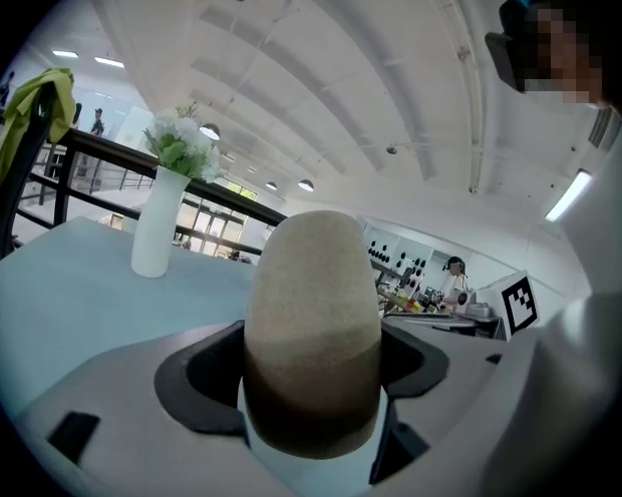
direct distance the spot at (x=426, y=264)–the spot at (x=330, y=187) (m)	4.2
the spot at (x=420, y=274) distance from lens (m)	4.3
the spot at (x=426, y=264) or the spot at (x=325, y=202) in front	spot at (x=426, y=264)
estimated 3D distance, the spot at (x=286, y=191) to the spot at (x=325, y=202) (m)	2.3
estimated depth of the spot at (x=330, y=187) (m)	5.3
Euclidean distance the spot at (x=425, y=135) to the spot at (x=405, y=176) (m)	1.5
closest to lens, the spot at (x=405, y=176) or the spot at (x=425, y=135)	spot at (x=425, y=135)
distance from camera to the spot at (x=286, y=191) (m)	6.6
